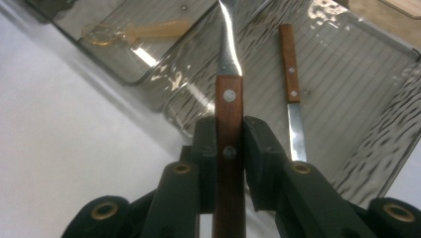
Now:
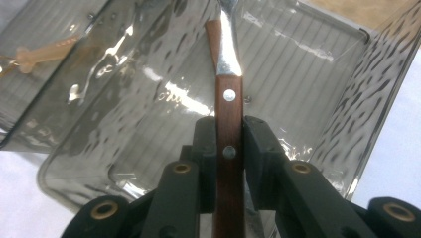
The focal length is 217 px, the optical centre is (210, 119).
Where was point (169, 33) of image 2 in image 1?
[260, 25]
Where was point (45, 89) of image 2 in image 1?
[171, 49]
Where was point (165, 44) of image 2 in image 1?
[255, 33]
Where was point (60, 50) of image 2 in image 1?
[160, 29]
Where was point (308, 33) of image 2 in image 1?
[364, 46]
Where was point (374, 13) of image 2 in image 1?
out of view
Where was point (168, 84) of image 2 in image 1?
hidden
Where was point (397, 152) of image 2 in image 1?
out of view
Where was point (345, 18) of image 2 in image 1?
[400, 38]
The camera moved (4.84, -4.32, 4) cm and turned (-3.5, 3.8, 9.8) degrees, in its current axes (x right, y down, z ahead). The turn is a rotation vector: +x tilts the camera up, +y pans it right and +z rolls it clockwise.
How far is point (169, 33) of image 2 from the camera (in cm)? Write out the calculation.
Match in image 1: (260, 25)
Lens distortion: small
With the camera's turn undone = (260, 25) rotated by (3.5, -3.8, -9.8) degrees = (228, 4)
Shift in x = 228 − 169 = 59 px
Pixels from centre = 228 − 210 = 18 px
Depth = (focal length × move right − pixels from centre × move ahead) / shift = (217 × 4.84 − 18 × 4) / 59 = (1050.28 − 72) / 59 = 978.28 / 59 = 16.6 cm
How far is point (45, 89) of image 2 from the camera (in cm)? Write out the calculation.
Match in image 1: (171, 49)
Lens distortion: small
With the camera's turn undone = (171, 49) rotated by (3.5, -3.8, -9.8) degrees = (142, 42)
Shift in x = 142 − 45 = 97 px
Pixels from centre = 142 − 210 = -68 px
Depth = (focal length × move right − pixels from centre × move ahead) / shift = (217 × 4.84 − (-68) × 4) / 97 = (1050.28 − (-272)) / 97 = 1322.28 / 97 = 13.6 cm
